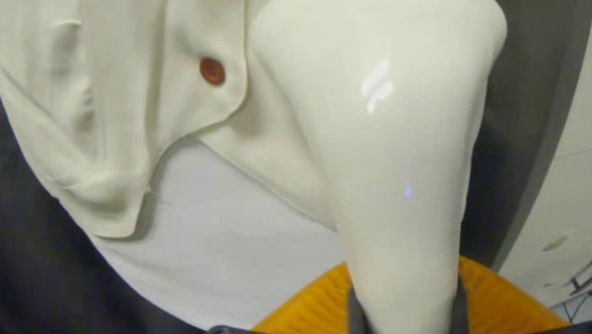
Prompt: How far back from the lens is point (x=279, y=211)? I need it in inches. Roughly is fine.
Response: 8 in

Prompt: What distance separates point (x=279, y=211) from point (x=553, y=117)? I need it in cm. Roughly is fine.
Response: 17 cm

